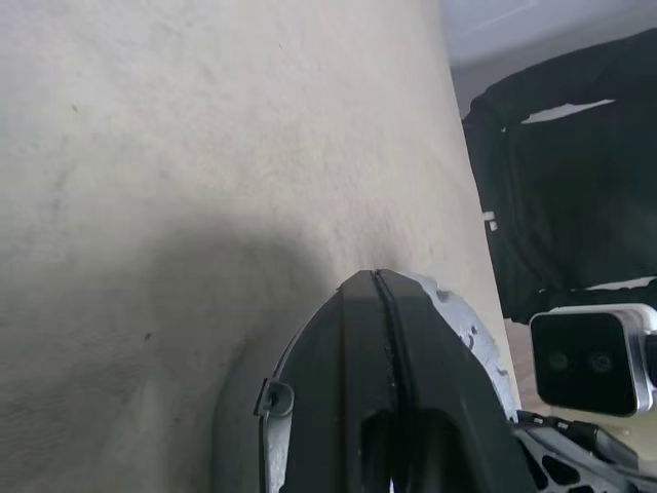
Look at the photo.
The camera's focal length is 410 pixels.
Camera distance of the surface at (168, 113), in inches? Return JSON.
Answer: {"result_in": 4.3}
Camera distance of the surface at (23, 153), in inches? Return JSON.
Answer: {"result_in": 3.0}
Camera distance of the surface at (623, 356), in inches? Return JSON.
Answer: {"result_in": 6.1}
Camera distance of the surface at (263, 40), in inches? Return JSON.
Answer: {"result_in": 6.2}
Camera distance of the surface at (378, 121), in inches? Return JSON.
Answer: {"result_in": 9.9}
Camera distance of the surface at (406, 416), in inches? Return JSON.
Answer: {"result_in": 2.4}
